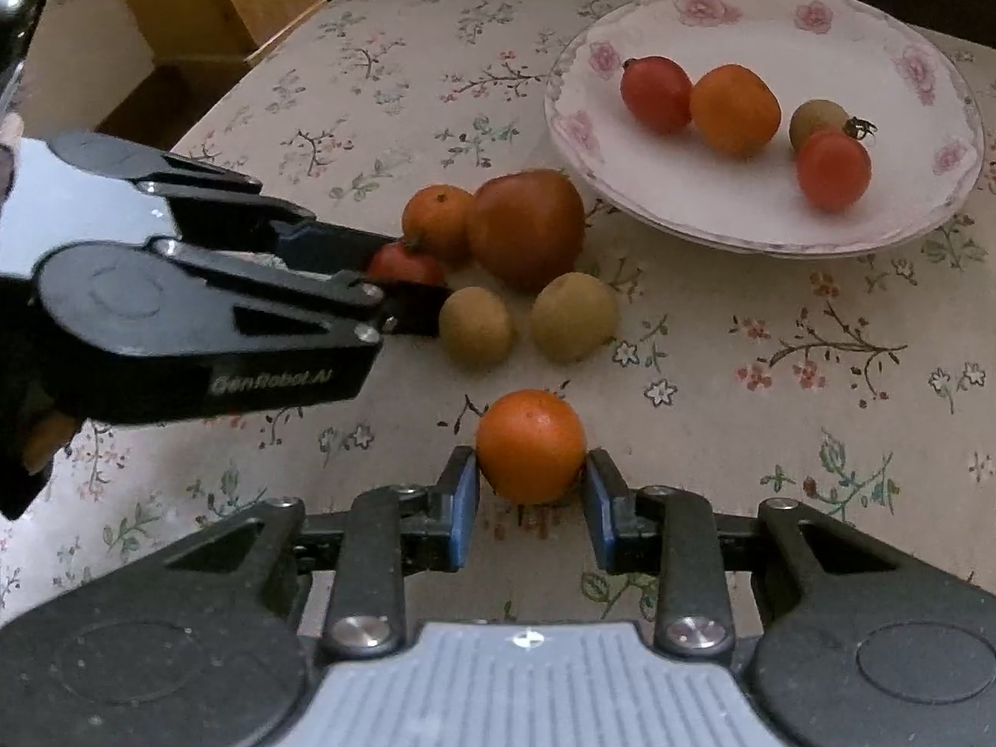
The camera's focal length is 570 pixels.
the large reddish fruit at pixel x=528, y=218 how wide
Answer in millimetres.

41 millimetres

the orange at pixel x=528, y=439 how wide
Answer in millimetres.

28 millimetres

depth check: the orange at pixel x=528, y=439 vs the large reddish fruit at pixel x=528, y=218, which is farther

the large reddish fruit

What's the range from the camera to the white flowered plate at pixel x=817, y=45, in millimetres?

231 millimetres

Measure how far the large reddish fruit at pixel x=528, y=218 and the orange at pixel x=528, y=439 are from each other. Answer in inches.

3.2 inches

